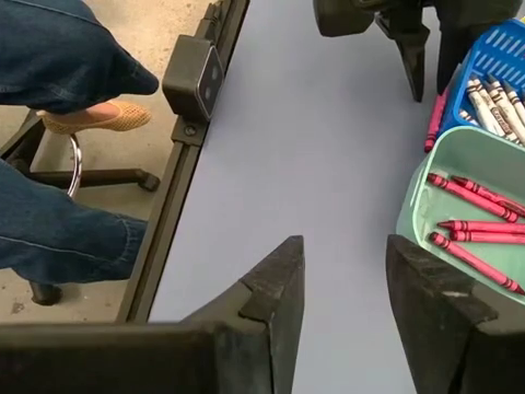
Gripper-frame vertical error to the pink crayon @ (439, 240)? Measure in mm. down 76 millimeters
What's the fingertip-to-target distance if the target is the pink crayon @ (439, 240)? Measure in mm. roughly 197 millimeters
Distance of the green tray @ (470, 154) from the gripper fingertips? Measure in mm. roughly 209 millimeters
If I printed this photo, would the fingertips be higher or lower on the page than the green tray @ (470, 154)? lower
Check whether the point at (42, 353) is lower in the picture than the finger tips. yes
